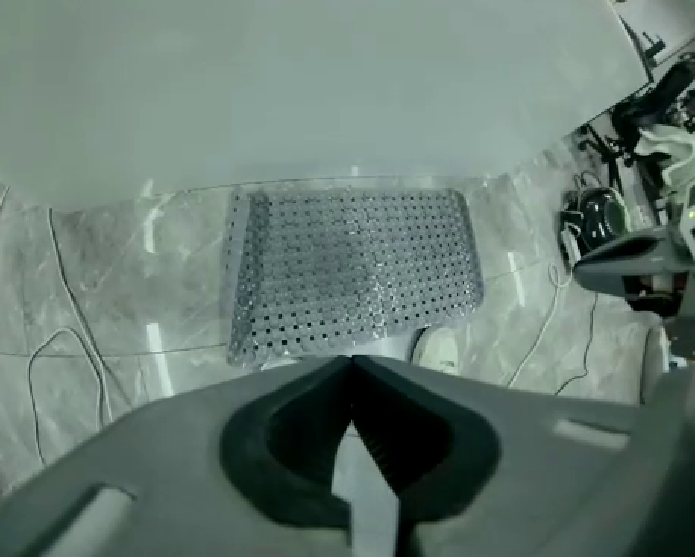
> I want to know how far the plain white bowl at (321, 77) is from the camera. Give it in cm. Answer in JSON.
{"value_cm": null}
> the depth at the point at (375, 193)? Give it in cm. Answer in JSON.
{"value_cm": 54.3}
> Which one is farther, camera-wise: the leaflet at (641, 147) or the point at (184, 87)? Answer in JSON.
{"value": null}
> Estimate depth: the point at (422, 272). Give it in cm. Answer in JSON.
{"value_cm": 55.2}
